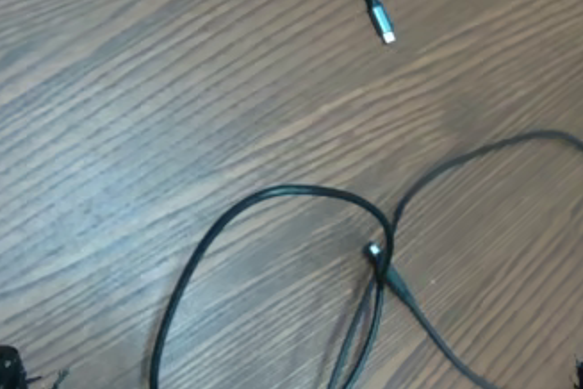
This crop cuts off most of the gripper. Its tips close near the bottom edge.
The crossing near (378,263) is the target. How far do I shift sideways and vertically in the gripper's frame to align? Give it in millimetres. 43 mm to the right, then 148 mm down
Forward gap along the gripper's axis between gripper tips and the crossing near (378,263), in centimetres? 24.7 cm
